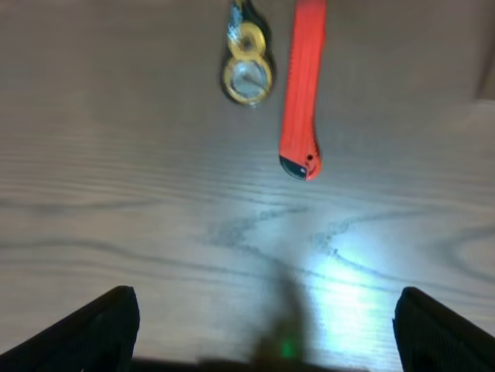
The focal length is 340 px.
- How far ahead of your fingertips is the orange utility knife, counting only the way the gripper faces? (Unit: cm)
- Close to 20.1 cm.
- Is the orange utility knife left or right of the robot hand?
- For the orange utility knife, it's right.
